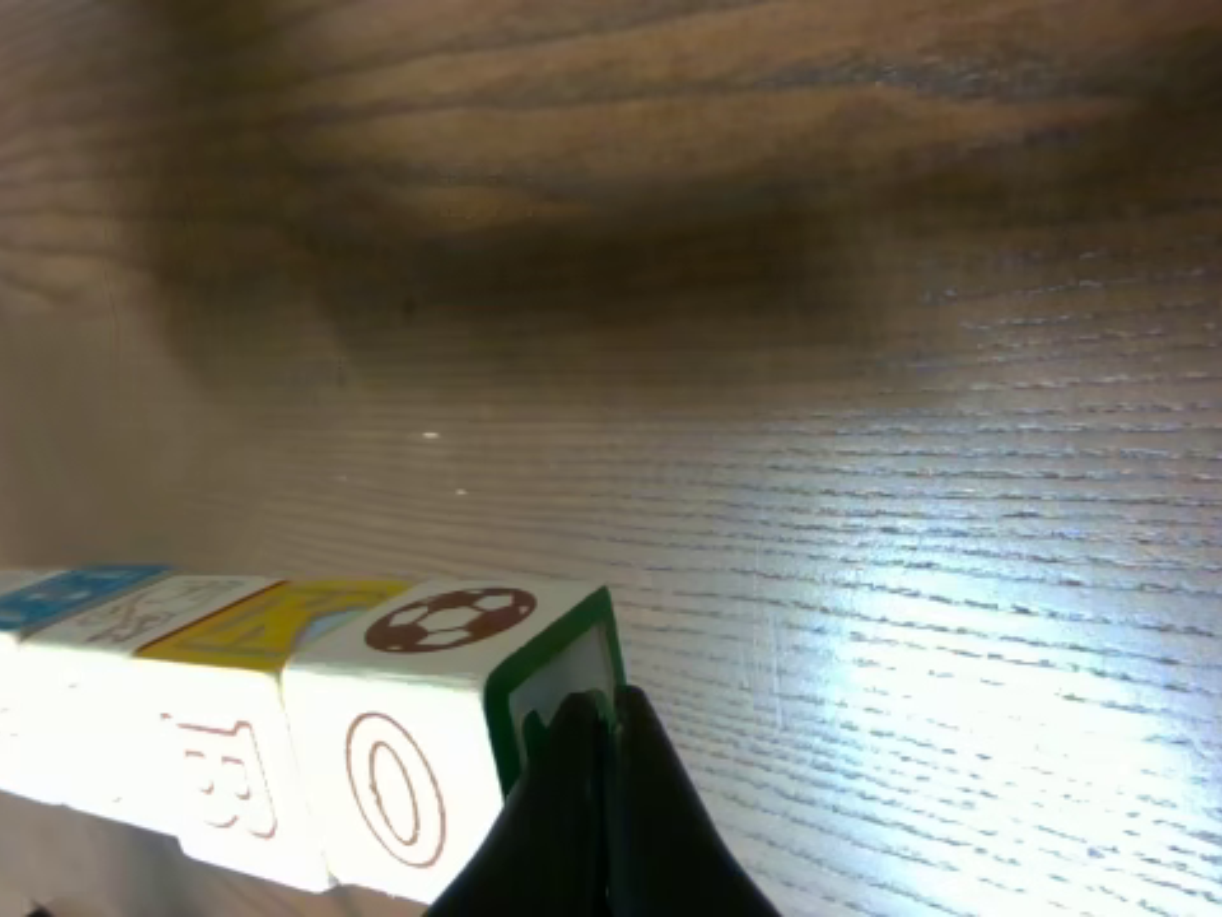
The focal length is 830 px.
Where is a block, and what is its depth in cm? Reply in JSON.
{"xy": [418, 689], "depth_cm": 9.1}
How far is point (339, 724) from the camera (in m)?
0.098
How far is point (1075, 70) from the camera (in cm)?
12.6
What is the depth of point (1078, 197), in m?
0.129
